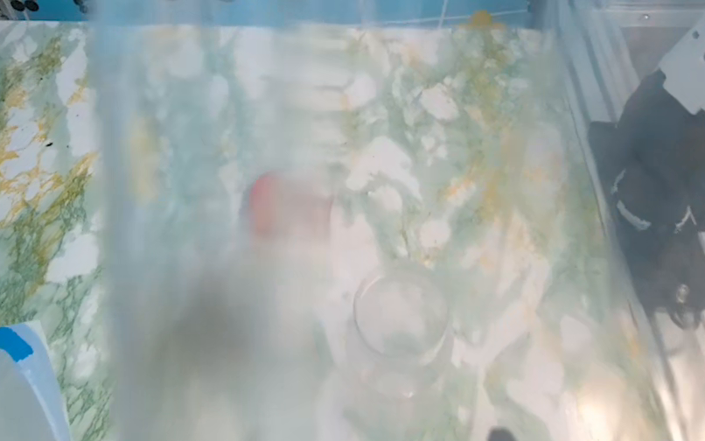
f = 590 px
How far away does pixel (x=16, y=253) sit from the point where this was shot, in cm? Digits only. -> 54.4
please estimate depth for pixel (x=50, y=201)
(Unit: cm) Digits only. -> 57.5
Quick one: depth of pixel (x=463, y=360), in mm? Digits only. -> 488
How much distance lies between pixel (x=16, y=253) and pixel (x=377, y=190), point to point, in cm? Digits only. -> 33.1
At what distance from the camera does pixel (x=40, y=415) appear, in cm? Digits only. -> 23.0
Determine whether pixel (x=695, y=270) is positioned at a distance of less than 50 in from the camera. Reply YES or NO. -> YES.
